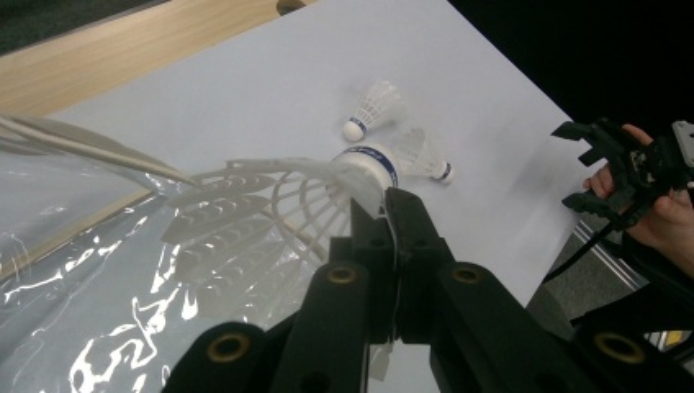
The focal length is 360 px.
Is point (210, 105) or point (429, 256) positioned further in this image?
point (210, 105)

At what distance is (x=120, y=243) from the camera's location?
12.85 inches

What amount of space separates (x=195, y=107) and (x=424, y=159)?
268 mm

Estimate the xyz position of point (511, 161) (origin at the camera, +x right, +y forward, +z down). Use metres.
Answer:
(0.239, 0.518, -0.052)

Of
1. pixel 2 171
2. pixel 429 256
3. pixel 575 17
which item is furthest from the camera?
pixel 575 17

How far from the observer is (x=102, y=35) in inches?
16.10

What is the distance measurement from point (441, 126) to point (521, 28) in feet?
1.043

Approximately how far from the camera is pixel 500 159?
511 millimetres

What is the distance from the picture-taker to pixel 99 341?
0.978 ft

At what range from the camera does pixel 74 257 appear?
0.312 m

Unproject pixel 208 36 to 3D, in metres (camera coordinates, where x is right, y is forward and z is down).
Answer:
(-0.181, 0.459, -0.208)

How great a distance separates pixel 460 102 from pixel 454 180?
0.135m

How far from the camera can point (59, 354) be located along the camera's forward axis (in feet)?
0.944

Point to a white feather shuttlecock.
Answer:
[328, 192]

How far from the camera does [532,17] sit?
628 mm

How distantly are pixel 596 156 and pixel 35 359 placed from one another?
0.621 metres

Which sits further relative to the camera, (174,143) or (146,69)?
(146,69)

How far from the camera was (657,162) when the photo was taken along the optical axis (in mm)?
396
